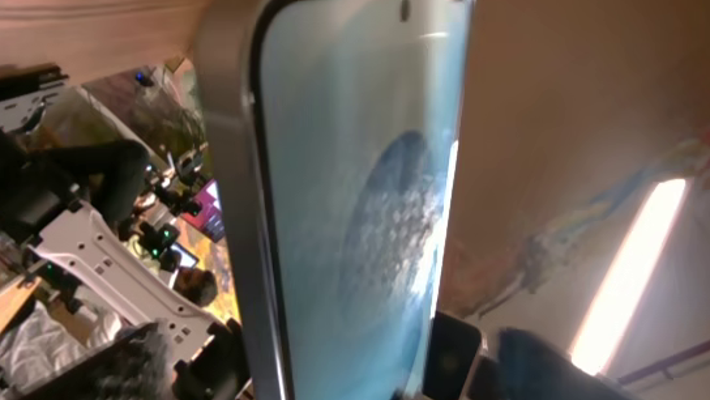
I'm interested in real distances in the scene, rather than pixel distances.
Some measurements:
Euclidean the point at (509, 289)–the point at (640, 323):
2.6 feet
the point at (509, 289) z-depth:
8.9 feet
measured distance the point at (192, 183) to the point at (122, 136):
1.6 feet
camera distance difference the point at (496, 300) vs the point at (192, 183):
1.7 feet
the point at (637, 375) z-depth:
6.6 feet
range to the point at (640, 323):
6.7 feet
